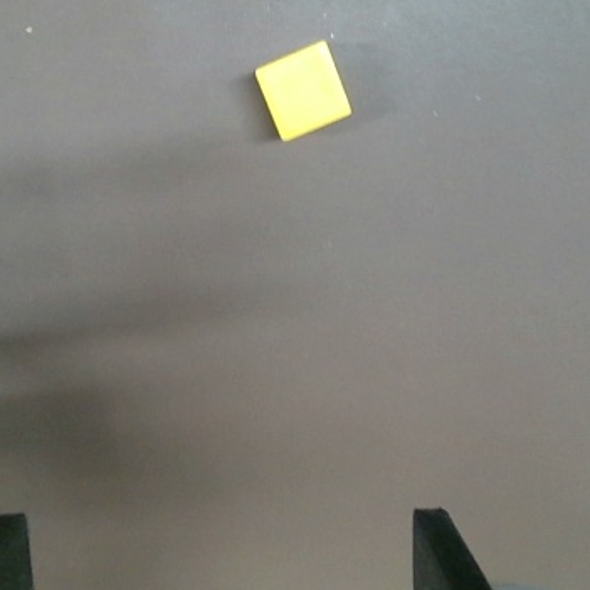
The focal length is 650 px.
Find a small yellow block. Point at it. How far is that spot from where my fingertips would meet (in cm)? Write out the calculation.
Where the fingertips would meet: pixel (221, 521), depth: about 16.4 cm
Small yellow block: pixel (303, 89), depth: about 42.1 cm
Forward = object depth - fingertip depth = 42.1 - 16.4 = 25.7 cm
Right of the fingertips: about 3.6 cm
Down from the fingertips: about -18.6 cm
Straight-line distance = sqrt(forward^2 + right^2 + down^2) = sqrt(25.7^2 + 3.6^2 + (-18.6)^2) = 31.9 cm
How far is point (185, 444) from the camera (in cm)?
55.5
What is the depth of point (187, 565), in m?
0.595
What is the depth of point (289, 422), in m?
0.546
